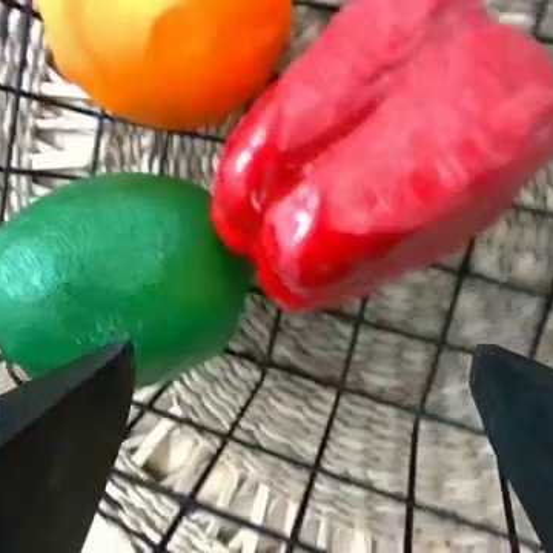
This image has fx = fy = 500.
the fingertips are the origin. camera axes are x right, y down, z forward. where is the glossy red pepper, in mm? -> [16, -48, -4]
